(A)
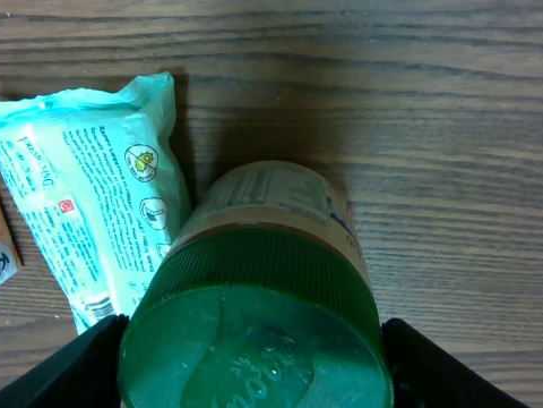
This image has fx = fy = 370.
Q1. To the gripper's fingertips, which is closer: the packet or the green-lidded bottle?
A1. the green-lidded bottle

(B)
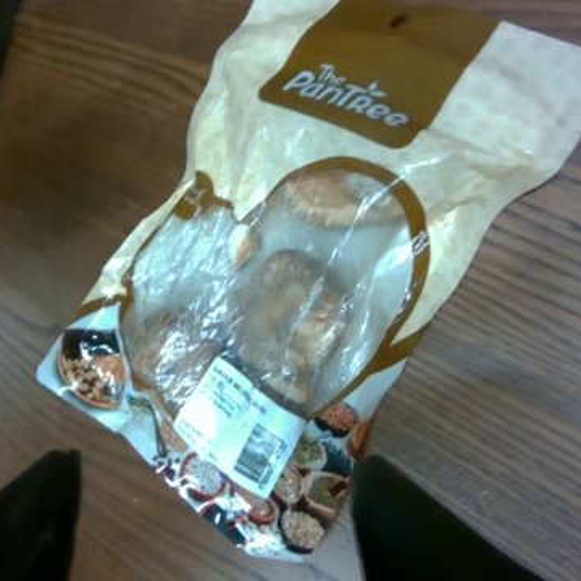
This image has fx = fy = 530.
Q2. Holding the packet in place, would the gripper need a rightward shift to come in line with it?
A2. yes

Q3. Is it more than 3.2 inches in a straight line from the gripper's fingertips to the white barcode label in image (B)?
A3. yes

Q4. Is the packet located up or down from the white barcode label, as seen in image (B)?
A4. up

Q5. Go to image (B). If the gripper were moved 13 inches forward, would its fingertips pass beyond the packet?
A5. yes

